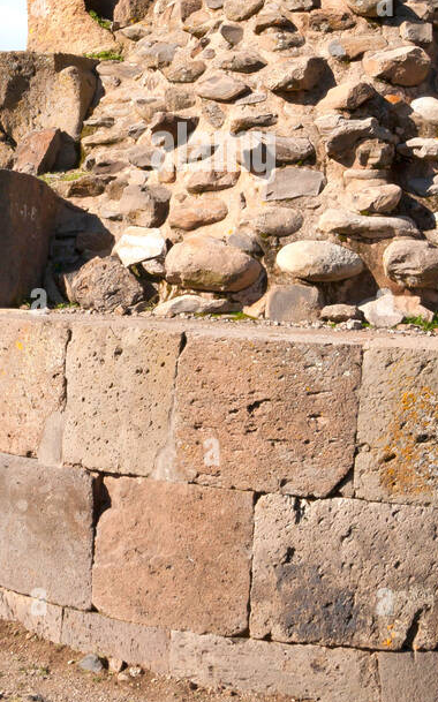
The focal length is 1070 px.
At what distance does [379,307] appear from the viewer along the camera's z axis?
17.1 feet

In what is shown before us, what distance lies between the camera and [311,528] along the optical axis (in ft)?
14.6

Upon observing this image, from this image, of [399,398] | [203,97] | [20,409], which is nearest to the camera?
[399,398]

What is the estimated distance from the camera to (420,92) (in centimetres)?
593

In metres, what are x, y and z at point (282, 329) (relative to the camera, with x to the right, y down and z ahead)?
(0.28, -0.10, 4.81)

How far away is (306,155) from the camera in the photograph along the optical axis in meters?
5.64

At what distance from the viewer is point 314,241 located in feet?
17.5

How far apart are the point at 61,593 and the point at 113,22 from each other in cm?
420

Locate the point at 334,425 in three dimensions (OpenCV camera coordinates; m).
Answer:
(0.46, 0.29, 4.37)

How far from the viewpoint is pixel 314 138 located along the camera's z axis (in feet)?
18.7

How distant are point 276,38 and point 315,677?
3.52 meters

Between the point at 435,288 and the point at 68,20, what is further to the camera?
the point at 68,20

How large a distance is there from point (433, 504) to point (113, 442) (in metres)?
1.41

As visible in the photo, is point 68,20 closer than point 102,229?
No

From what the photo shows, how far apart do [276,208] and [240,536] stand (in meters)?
1.81

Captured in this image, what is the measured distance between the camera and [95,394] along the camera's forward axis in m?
4.86

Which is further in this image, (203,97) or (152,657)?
(203,97)

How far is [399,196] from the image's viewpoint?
5.43 metres

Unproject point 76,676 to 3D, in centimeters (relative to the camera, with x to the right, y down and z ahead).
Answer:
(-61, 138, 485)

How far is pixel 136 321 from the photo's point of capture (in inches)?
195

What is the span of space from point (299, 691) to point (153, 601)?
71cm

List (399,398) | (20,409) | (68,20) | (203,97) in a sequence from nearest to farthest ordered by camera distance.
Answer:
(399,398) < (20,409) < (203,97) < (68,20)

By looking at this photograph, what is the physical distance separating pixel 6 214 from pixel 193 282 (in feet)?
3.58
